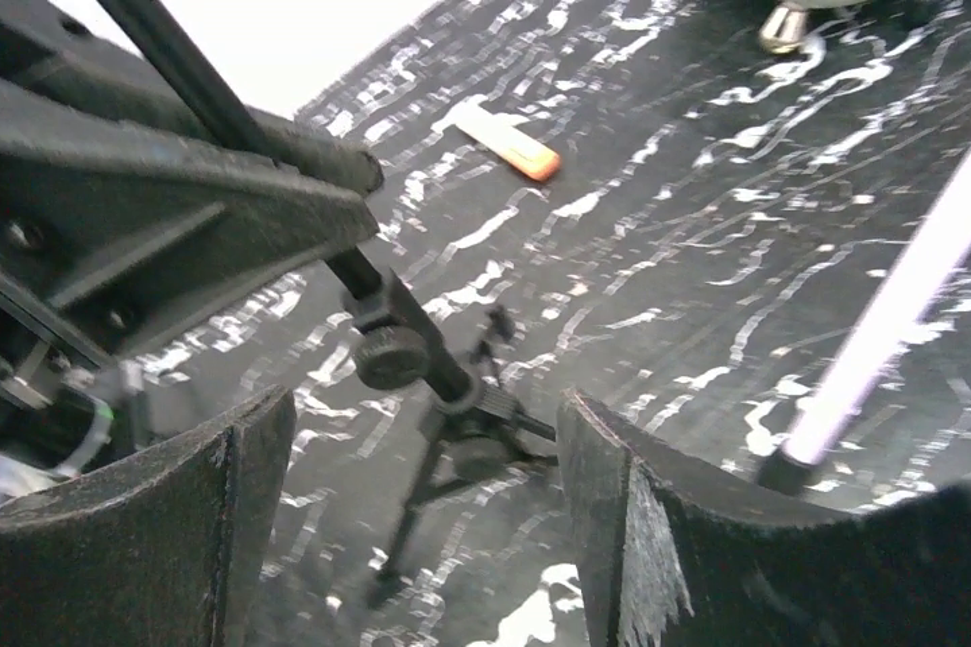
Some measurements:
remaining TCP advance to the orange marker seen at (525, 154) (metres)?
0.273 m.
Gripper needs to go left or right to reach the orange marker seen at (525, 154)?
Right.
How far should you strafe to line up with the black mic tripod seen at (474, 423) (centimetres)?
Right: 1.7 cm.
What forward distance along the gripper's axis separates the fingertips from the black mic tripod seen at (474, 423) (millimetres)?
36 mm.
